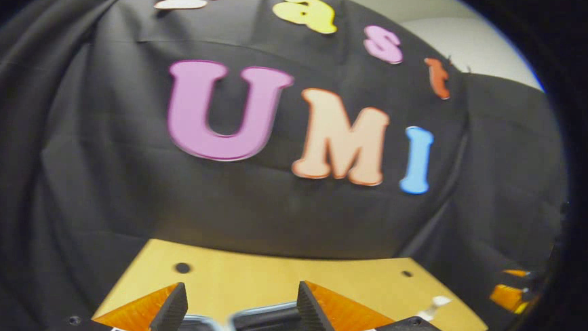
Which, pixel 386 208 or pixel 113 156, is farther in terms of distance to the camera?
pixel 386 208

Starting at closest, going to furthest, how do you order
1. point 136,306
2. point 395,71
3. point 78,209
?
point 136,306
point 78,209
point 395,71

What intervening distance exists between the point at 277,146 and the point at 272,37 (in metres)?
0.391

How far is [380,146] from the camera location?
26.86 inches

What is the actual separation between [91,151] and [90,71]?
0.306 m

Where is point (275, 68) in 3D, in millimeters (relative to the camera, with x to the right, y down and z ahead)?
(-38, -314, 564)

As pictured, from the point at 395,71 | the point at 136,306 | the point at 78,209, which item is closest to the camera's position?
the point at 136,306

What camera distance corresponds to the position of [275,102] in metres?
0.563

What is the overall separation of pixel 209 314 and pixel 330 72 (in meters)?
0.799

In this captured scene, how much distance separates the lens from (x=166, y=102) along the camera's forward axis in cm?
48.8

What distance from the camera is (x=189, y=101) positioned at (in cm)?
50.5

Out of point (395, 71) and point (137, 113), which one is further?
point (395, 71)

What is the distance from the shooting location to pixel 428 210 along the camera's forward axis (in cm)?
81.3

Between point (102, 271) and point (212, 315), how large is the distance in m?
0.535

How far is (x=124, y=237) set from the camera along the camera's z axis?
503 millimetres

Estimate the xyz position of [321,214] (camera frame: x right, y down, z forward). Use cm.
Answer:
(8.7, 16.8, 65.0)

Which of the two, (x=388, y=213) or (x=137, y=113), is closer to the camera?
(x=137, y=113)

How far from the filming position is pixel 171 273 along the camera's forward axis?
0.431m

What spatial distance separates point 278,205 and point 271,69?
440mm

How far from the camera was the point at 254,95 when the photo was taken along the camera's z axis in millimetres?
547

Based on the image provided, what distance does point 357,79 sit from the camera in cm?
65.5

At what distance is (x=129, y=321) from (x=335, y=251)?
0.720 m

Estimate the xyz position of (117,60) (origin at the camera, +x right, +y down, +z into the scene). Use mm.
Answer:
(-487, -396, 419)
